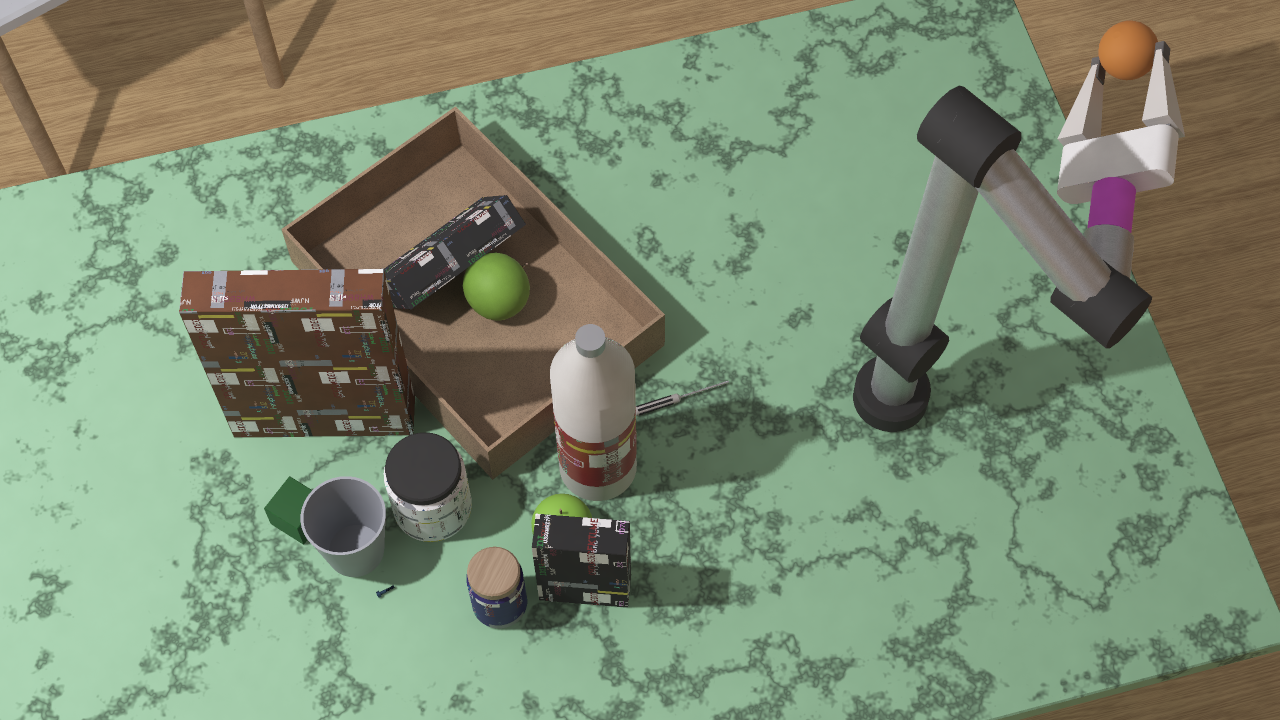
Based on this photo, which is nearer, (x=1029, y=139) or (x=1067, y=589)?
(x=1067, y=589)

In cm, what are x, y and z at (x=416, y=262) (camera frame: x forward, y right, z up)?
(229.2, -25.5, 11.1)

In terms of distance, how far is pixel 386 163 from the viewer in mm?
2390

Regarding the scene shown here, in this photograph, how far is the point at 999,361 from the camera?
2.339 metres

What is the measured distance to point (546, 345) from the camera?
7.705 ft

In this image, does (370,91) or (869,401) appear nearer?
(869,401)

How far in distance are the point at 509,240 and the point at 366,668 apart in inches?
21.74

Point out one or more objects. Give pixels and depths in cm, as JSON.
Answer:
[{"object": "box", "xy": [582, 560], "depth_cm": 208.9}]

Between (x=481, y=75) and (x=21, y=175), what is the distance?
74.8 cm

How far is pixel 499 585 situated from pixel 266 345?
0.350 metres

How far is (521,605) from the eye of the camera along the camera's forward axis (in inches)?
85.28

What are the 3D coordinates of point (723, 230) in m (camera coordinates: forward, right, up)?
(2.422, 0.101, 0.156)

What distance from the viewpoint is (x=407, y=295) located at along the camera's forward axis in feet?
7.513

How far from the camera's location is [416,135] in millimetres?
2398

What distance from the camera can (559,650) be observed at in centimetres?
218.1

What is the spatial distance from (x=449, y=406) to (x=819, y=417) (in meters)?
0.424

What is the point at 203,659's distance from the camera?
217.9 cm

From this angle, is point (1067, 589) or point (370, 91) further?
point (370, 91)
